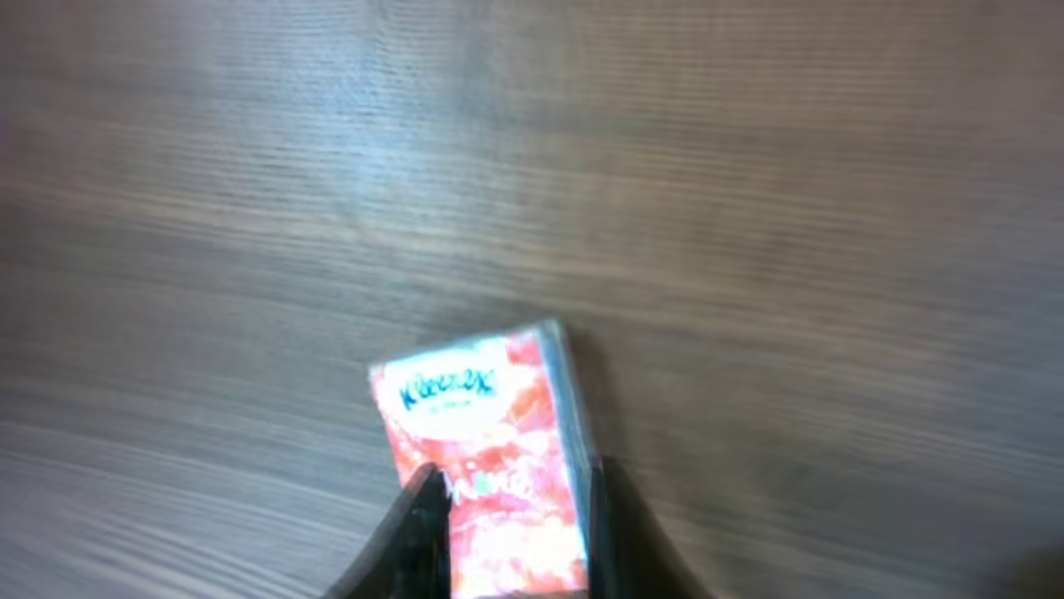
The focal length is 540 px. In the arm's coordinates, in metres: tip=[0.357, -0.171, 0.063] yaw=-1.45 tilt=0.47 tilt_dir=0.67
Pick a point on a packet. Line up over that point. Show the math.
Packet: at (477, 405)
Where the gripper would land: (590, 397)
Error right in the image ≈ -0.018 m
Error up in the image ≈ 0.009 m
Image right, in the arm's axes = (cos(yaw), sin(yaw)) = (cos(-1.45), sin(-1.45)) = (0.121, -0.993)
Image up, in the arm's axes = (-sin(yaw), cos(yaw)) = (0.993, 0.121)
Move = error right × image right + error up × image up = -0.018 × (0.121, -0.993) + 0.009 × (0.993, 0.121) = (0.007, 0.019) m
New position = tip + move = (0.357, -0.171) + (0.007, 0.019) = (0.364, -0.152) m
Length of the move = √(0.007² + 0.019²) = 0.02025 m
Lined up before the move (within 0.02 m)? 0.02025 ≥ 0.02, so no
